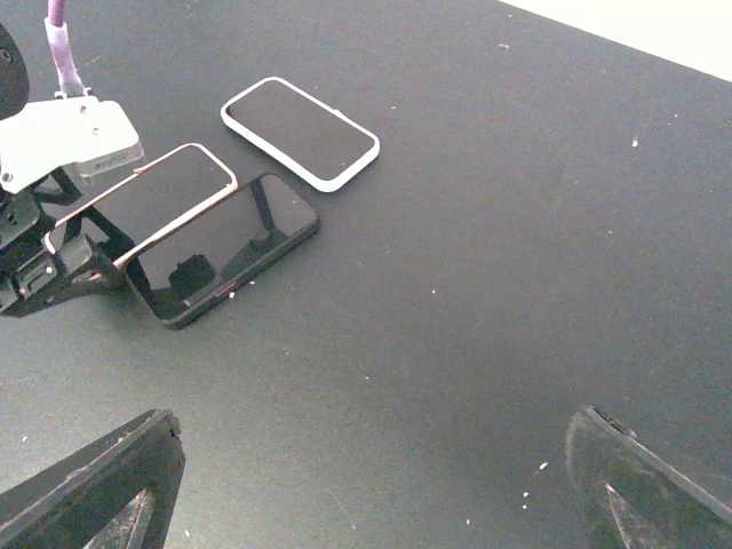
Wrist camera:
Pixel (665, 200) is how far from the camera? Somewhere near 37.7 centimeters.
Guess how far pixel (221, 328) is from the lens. About 32.9 centimeters from the camera.
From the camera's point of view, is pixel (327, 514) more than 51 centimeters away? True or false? false
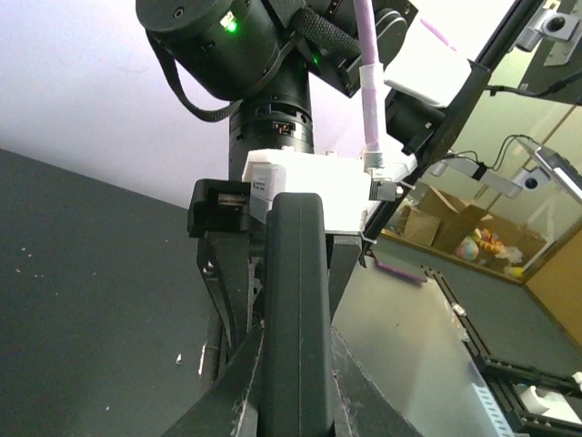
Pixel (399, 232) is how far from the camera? Somewhere near 303.5 centimeters.
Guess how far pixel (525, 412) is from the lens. About 63.6 centimeters from the camera.
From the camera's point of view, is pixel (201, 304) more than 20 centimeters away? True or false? true
